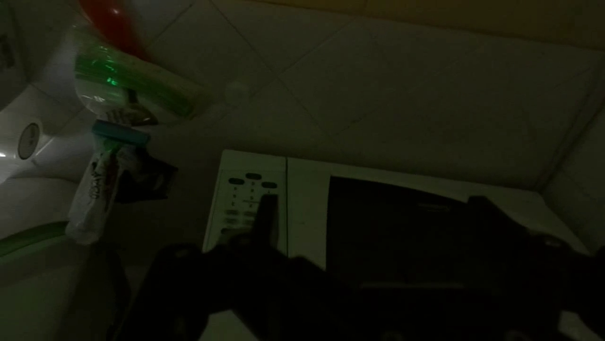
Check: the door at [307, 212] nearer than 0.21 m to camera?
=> no
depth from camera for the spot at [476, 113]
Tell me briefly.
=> It's 0.444 m away.
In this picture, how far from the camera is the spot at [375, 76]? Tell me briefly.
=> Close to 0.405 m.
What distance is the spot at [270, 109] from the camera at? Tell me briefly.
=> About 0.427 m from the camera.
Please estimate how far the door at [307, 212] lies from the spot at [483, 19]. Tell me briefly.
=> My estimate is 0.280 m.
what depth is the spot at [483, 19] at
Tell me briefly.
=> Close to 0.367 m.
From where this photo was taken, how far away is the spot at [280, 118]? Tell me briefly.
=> 0.436 m.
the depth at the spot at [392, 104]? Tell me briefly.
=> The depth is 0.429 m.
